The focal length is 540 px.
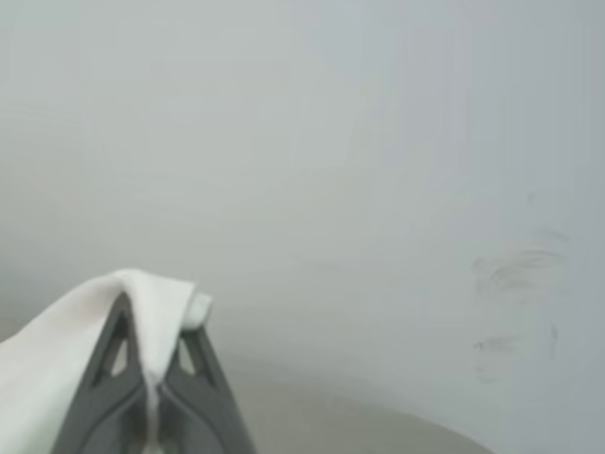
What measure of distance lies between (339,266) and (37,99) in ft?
1.305

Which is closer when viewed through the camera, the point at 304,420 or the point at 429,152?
the point at 304,420

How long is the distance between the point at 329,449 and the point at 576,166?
0.363 meters

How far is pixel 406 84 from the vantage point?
574 millimetres

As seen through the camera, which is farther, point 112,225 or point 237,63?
point 112,225

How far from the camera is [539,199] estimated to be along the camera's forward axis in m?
0.617

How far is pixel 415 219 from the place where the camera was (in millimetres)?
625

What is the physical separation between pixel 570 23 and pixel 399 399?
43.8 centimetres

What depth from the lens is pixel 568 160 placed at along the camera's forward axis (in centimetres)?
60.2

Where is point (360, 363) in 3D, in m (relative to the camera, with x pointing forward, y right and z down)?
(0.697, 0.070, 0.171)

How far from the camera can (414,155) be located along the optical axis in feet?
1.968

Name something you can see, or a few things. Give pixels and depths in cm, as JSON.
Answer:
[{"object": "pale wall", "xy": [217, 51], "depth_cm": 55.9}]

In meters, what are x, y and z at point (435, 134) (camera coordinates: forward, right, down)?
(0.592, 0.125, -0.090)

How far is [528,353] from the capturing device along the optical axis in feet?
2.254

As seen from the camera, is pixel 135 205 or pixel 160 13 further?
pixel 135 205

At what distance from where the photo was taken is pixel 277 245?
2.093 ft

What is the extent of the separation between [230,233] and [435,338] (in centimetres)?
27.0

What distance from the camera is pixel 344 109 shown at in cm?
58.3
